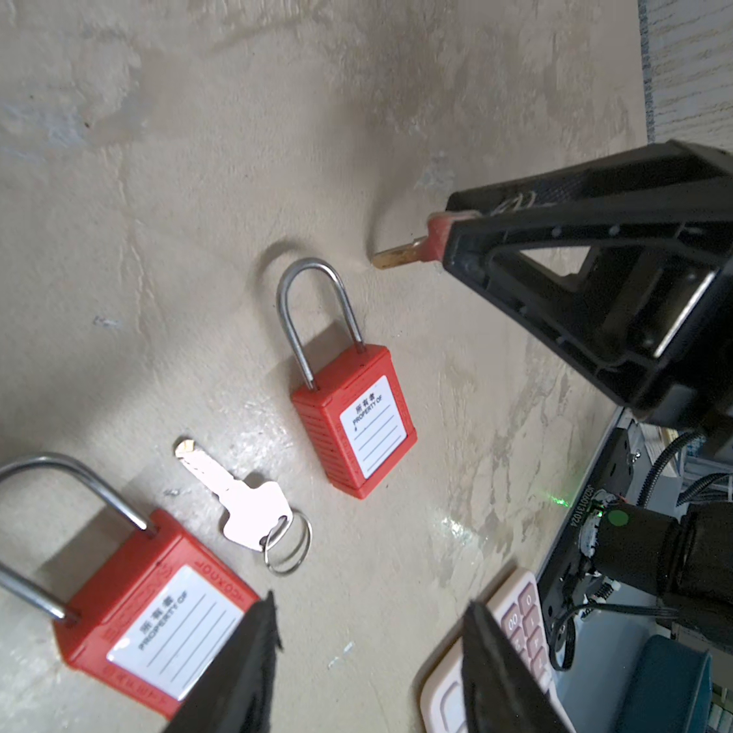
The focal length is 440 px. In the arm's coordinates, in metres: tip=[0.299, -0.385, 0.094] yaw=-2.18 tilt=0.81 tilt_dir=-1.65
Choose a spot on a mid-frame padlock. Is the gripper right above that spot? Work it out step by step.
Mid-frame padlock: pixel (352, 418)
Spot straight below the gripper: (212, 517)
Offset right in the picture ≈ 0.046 m
Offset up in the picture ≈ 0.030 m
Picture right, in the arm's axes = (cos(yaw), sin(yaw)) = (cos(-2.18), sin(-2.18)) = (-0.572, -0.820)
Picture up, in the arm's axes = (-sin(yaw), cos(yaw)) = (0.820, -0.572)
Move = offset right · picture right + offset up · picture up = 0.046 · (-0.572, -0.820) + 0.030 · (0.820, -0.572) = (-0.002, -0.055) m
New position = tip + move = (0.299, -0.385) + (-0.002, -0.055) = (0.297, -0.440) m
Length of the move = √((-0.002)² + (-0.055)²) = 0.055 m
Lined up (within 0.02 m)? 0.055 ≥ 0.02, so no
